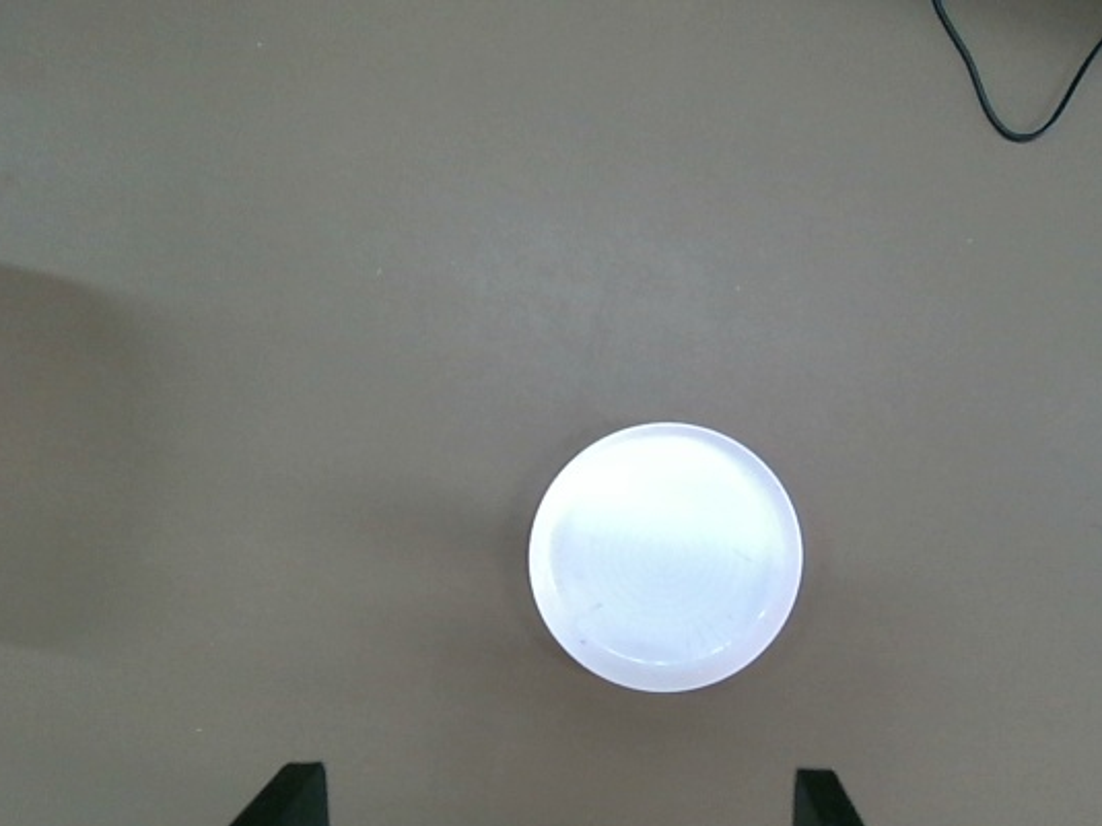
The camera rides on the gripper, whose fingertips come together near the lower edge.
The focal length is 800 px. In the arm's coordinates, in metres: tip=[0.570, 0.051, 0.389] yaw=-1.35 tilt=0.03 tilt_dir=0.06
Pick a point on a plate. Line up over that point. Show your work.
Plate: at (664, 540)
Spot straight below the gripper: (597, 535)
Error right in the image ~ 0.045 m
Error up in the image ~ -0.005 m
Image right, in the arm's axes = (cos(yaw), sin(yaw)) = (cos(-1.35), sin(-1.35)) = (0.219, -0.976)
Image up, in the arm's axes = (-sin(yaw), cos(yaw)) = (0.976, 0.219)
Move = error right * image right + error up * image up = 0.045 * (0.219, -0.976) + (-0.005) * (0.976, 0.219) = (0.005, -0.045) m
New position = tip + move = (0.570, 0.051) + (0.005, -0.045) = (0.575, 0.006) m
Distance to move = sqrt(0.005**2 + (-0.045)**2) = 0.045 m
Lined up before moving (within 0.02 m)? 0.045 >= 0.02, so no
